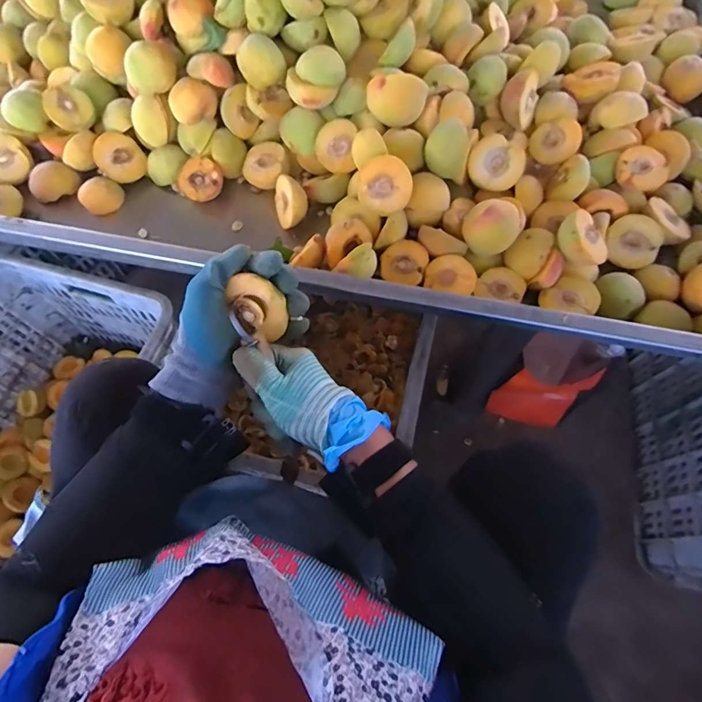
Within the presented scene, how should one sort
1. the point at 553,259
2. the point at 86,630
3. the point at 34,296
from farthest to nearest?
the point at 34,296
the point at 553,259
the point at 86,630

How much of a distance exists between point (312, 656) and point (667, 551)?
0.736 m

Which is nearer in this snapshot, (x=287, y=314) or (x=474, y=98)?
(x=287, y=314)

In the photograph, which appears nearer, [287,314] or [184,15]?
[287,314]

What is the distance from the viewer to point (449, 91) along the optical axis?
51.8cm

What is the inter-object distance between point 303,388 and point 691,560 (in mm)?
693

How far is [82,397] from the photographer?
416 mm

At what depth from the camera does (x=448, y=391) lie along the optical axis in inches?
31.91

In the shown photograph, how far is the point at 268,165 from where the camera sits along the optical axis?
1.871 feet

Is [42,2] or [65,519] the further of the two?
[42,2]

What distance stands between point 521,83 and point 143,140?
0.493 m

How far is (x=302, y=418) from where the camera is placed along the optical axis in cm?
35.3

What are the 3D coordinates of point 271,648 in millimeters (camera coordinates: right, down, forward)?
(-47, 177, 254)

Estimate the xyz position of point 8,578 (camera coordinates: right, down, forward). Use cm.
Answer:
(-24.1, 16.0, 30.0)

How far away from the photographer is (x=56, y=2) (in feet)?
2.057

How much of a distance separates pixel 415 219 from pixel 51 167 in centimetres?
49.7

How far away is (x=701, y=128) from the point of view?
1.917ft

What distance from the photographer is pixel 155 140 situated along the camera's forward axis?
57.6cm

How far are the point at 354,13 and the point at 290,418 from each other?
0.518 m

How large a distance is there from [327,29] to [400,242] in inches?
11.27

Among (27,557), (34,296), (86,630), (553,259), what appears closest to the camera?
(86,630)

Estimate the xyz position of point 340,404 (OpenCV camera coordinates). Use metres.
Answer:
(-0.008, 0.045, 0.357)
